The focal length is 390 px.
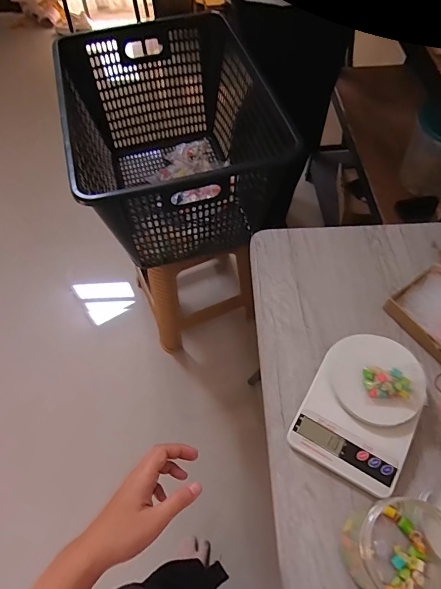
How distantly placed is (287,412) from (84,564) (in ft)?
0.912

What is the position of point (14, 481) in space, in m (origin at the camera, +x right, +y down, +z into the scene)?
(-0.812, 0.736, 1.554)

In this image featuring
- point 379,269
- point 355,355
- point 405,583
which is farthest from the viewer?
point 379,269

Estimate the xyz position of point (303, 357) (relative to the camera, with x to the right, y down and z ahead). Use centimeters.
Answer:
(11.6, 8.7, 54.8)

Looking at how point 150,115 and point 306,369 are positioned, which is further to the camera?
point 150,115

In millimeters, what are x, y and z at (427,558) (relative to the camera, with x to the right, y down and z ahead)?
(218, 278, 416)

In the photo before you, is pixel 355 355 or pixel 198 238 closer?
pixel 355 355

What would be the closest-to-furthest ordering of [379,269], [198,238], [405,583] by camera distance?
[405,583] → [379,269] → [198,238]

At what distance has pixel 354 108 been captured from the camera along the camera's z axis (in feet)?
4.372

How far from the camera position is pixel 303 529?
1.446 ft

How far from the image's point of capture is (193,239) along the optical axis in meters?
0.895

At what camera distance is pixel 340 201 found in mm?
1580

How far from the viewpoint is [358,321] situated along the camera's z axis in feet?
1.902

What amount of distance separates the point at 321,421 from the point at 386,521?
0.126m

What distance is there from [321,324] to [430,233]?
0.849 ft

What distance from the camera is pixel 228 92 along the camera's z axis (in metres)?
1.152

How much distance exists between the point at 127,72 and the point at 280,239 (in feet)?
2.425

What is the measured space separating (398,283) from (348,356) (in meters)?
0.174

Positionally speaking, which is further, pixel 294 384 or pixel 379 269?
pixel 379 269

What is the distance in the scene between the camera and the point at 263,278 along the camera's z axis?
2.033ft

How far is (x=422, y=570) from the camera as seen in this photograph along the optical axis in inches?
16.13

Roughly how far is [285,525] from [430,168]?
3.166ft

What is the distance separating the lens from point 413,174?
3.564 feet
